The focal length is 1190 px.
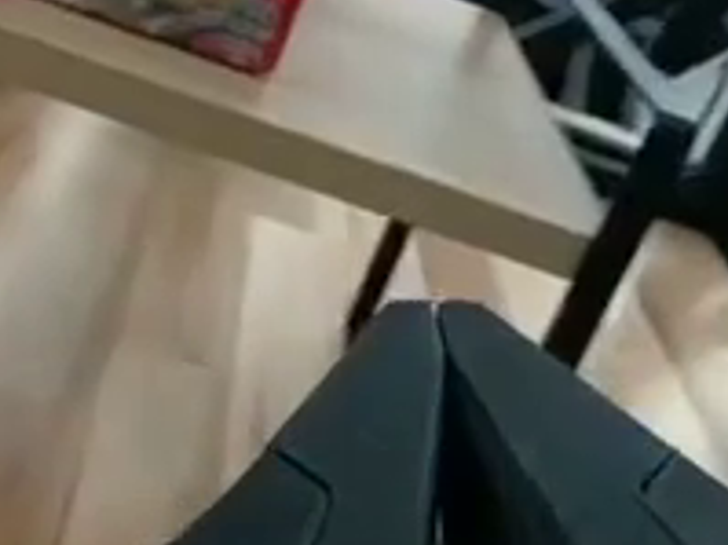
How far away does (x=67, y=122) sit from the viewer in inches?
23.05

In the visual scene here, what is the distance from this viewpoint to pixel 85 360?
42.2cm

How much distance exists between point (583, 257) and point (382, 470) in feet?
0.695

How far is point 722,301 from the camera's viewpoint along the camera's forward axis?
0.723 m

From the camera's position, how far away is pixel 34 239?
476 mm

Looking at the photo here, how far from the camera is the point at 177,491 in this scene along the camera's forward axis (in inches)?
15.05

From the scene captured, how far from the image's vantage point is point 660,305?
0.676 meters

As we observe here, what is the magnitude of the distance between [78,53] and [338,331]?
273 millimetres

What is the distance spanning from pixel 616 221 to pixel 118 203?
1.015 feet

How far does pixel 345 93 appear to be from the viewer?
11.90 inches

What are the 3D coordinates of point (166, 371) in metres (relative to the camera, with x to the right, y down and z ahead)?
(-0.072, 0.035, 0.435)

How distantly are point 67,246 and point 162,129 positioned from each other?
23.2cm

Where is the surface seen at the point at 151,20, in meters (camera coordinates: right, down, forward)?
(-0.050, -0.059, 0.271)

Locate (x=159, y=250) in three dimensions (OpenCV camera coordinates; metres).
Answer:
(-0.089, -0.010, 0.512)

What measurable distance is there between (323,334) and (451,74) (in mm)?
175

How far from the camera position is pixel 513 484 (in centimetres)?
7.7

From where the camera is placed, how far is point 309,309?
1.699 feet
